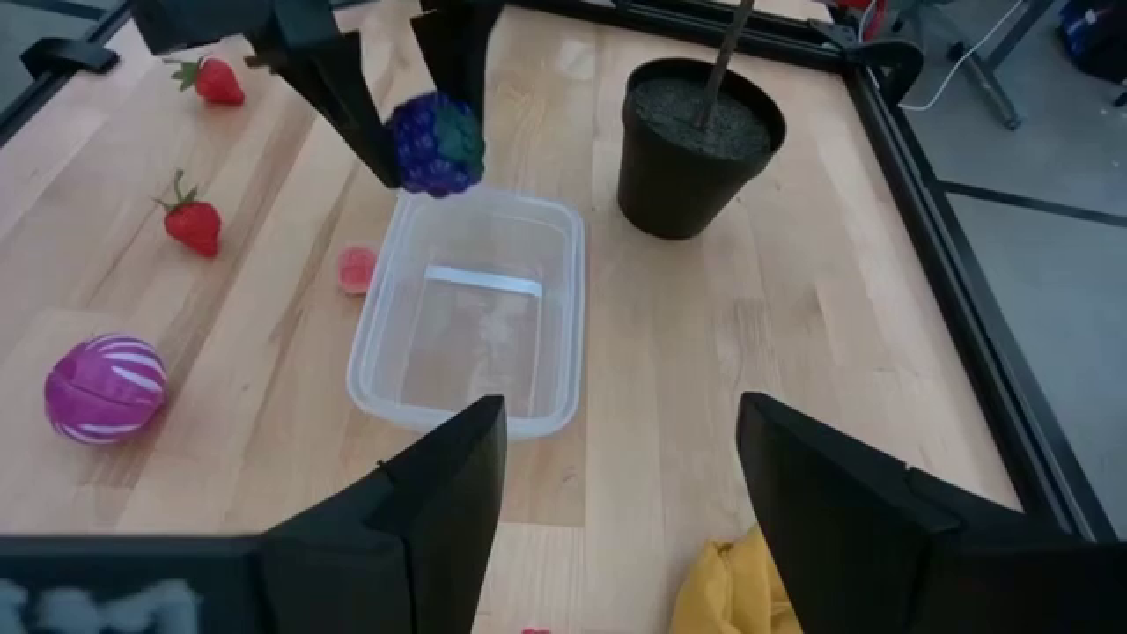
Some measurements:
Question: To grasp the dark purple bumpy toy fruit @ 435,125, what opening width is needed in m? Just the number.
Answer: 0.041

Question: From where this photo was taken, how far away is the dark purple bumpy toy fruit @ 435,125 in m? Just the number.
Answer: 0.262

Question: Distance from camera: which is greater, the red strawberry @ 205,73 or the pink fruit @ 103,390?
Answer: red strawberry

